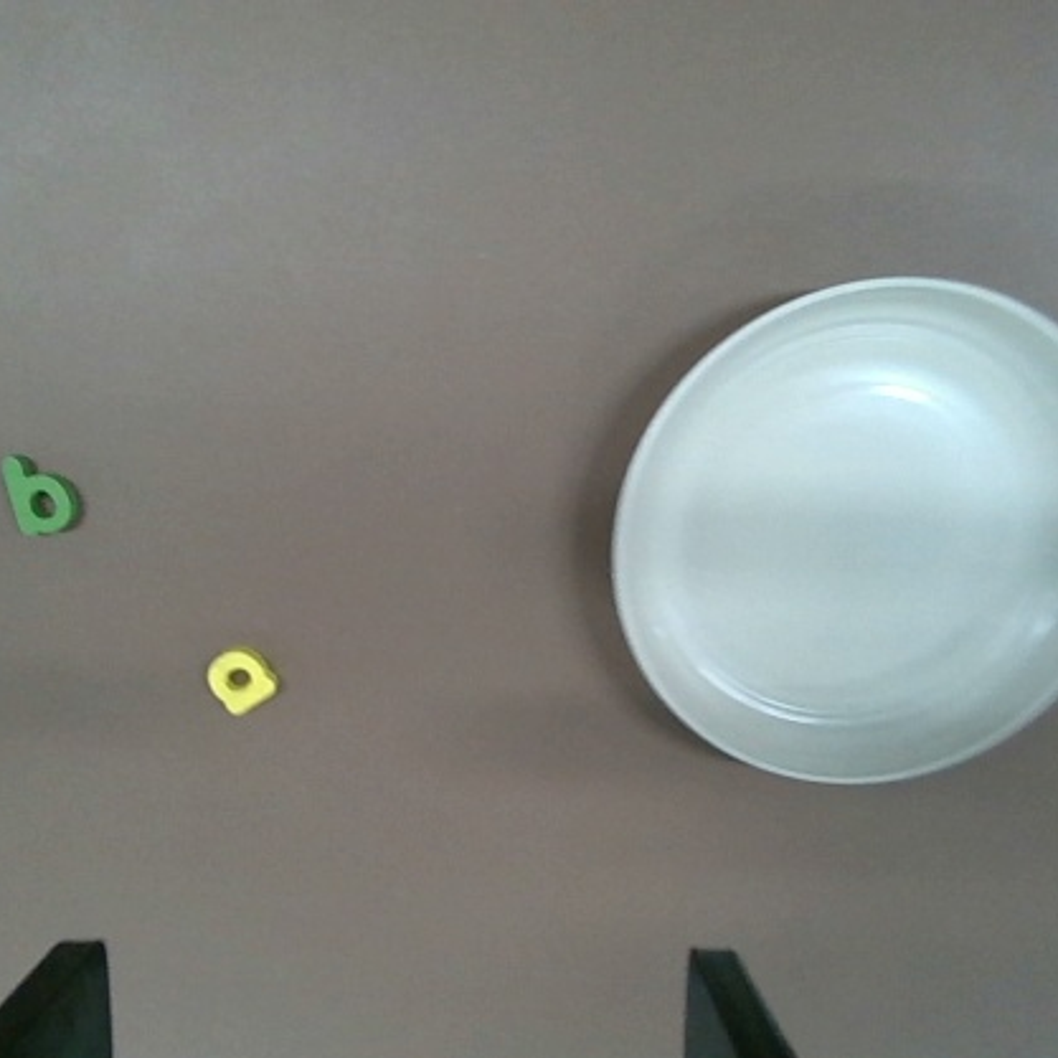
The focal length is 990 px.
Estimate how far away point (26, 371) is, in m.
0.390
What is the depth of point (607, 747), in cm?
42.9
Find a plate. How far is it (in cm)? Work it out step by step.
Location: (879, 534)
Opposite edges: (879, 280), (879, 780)
Size in pixels = 780 - 280 = 500 px
Actual size: about 19.9 cm
Distance = focal length * actual size / size in pixels = 990 * 19.9 / 500 = 39.4 cm
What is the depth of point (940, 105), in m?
0.351
